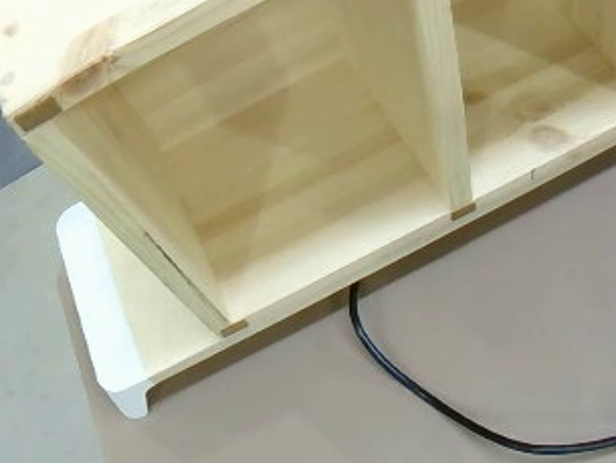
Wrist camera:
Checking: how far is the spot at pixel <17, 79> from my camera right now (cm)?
Approximately 32.4 cm.
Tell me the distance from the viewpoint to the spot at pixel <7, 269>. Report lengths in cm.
Around 175.4 cm.
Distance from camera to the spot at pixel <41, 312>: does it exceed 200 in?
no
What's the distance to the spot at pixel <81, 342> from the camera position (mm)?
Approximately 621 mm.
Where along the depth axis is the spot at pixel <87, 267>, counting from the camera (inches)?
24.0 in from the camera.
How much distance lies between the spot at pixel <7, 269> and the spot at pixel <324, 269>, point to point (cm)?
Around 144.7 cm.
